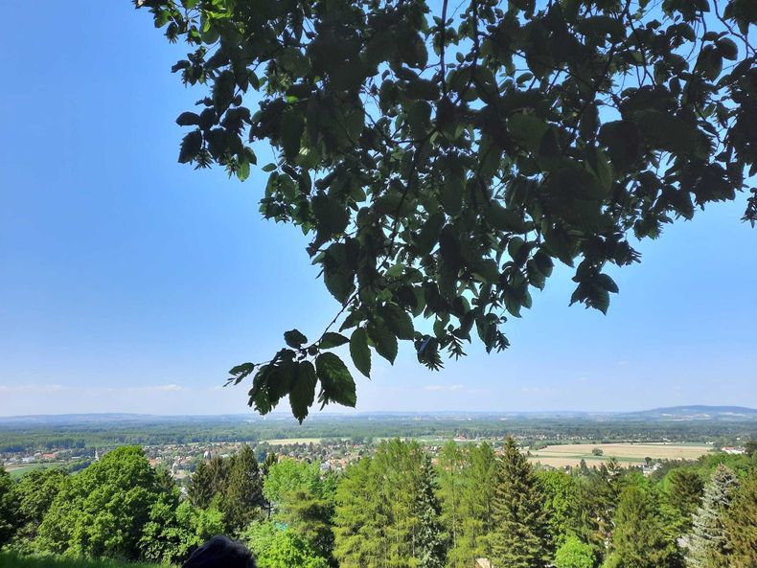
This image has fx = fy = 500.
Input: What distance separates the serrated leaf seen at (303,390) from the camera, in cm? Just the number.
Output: 64.2
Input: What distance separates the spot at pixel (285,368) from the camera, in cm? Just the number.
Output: 63.9
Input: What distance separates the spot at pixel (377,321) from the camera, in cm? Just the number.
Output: 67.5
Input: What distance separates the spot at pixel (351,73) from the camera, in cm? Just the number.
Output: 65.0
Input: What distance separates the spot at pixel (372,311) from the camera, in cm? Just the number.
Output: 67.7
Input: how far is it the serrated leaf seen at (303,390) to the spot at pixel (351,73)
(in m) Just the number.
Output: 0.418
